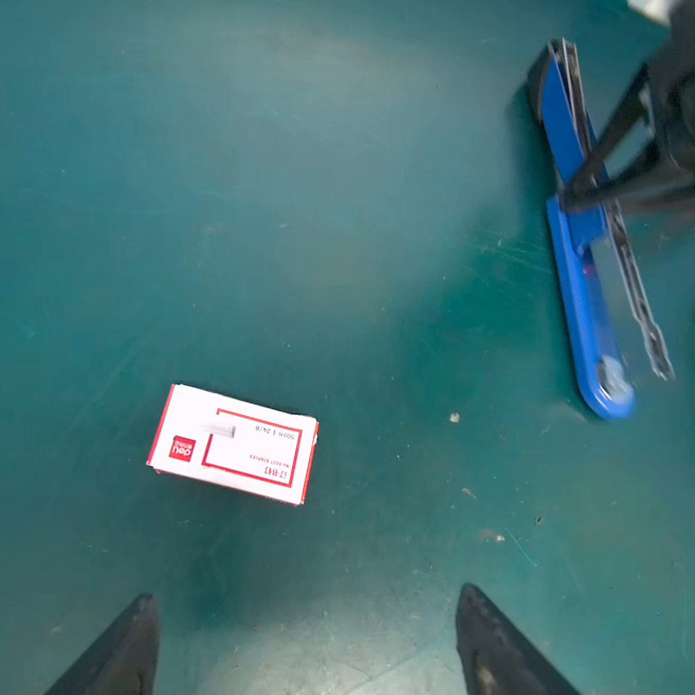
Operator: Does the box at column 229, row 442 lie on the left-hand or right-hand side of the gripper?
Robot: Left.
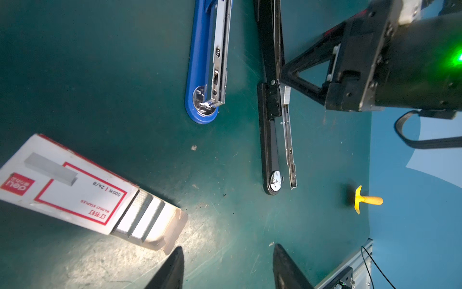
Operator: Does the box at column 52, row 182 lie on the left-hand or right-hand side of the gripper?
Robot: Left.
